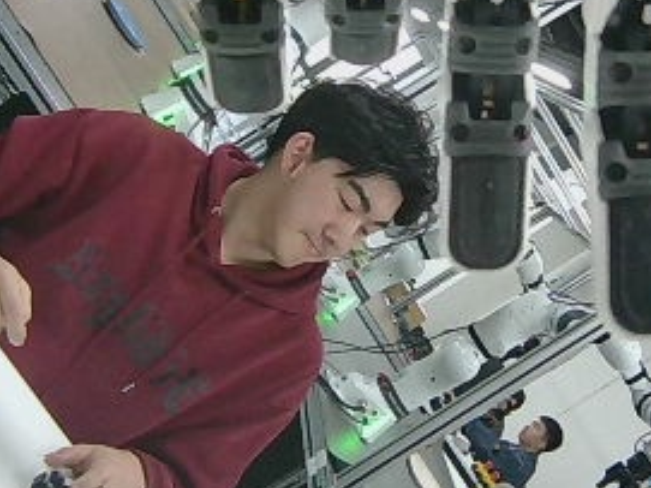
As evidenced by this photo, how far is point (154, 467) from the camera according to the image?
1400mm

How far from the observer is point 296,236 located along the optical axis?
1489mm

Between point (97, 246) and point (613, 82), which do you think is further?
point (97, 246)

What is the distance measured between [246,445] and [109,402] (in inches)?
8.46

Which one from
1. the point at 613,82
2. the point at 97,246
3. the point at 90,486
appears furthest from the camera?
the point at 97,246

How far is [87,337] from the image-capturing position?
1457 mm

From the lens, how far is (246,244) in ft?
4.980

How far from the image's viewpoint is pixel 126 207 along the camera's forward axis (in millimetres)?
1477

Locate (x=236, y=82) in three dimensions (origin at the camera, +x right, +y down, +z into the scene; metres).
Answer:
(-0.018, -0.032, 0.222)

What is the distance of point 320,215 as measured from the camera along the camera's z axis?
1.481m

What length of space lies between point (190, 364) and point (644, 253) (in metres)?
1.338

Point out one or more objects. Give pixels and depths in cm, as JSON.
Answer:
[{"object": "person", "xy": [174, 275], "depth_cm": 149.5}]

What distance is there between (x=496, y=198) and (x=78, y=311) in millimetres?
1290

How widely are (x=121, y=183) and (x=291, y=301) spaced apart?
11.34 inches

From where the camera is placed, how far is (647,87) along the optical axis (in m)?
0.182

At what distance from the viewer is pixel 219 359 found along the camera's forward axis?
4.981 ft

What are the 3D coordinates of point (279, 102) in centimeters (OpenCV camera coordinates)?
(-0.9, -2.9, 22.9)
